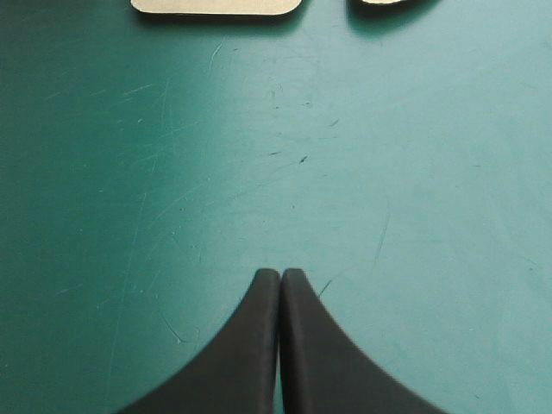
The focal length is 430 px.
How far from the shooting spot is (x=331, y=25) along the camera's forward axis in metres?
0.300

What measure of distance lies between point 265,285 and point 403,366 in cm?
13.9

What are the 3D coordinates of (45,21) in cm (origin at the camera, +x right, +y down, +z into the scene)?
(-16.6, -11.9, 31.1)

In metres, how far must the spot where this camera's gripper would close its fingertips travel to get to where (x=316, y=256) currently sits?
0.113

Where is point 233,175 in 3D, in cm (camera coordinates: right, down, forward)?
(-2.5, -0.7, 25.5)

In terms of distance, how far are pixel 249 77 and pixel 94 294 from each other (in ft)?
0.534

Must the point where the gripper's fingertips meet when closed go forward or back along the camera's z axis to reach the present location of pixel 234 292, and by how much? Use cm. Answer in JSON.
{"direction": "forward", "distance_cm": 10.5}

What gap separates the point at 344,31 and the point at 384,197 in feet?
0.413

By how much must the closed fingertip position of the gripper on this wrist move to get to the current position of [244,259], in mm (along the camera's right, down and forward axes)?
(-18, 8, 112)

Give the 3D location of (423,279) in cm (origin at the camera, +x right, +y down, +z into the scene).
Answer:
(7.9, 4.9, 22.7)

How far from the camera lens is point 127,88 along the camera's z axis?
28.4cm

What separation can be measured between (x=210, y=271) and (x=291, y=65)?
0.146m

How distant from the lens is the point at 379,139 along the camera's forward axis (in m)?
0.262

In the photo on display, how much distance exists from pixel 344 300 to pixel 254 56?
0.562 ft

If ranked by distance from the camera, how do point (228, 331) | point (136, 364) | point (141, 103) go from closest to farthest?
point (228, 331) < point (136, 364) < point (141, 103)

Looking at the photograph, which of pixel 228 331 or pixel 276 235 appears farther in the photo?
pixel 276 235

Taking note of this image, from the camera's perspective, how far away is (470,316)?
8.60 inches

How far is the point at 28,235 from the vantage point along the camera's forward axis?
0.245 meters

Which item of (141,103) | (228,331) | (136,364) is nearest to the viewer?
(228,331)

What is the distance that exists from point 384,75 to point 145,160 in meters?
0.163

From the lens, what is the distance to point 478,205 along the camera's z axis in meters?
0.242

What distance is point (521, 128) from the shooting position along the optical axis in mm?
262

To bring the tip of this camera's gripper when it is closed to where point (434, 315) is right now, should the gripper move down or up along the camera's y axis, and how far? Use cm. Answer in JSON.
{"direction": "down", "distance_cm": 3.3}

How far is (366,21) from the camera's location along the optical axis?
301 millimetres

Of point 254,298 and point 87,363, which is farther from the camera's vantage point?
point 87,363

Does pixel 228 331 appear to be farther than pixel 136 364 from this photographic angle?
No

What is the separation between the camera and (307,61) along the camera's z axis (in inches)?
11.34
